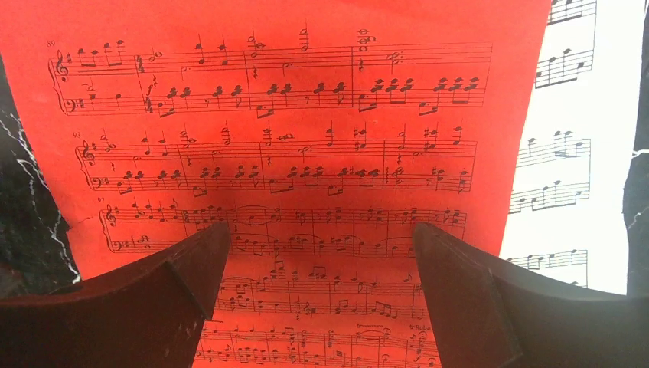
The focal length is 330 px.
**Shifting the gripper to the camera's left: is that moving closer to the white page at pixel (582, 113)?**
No

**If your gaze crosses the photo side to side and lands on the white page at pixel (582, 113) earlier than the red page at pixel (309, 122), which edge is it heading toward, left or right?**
Left

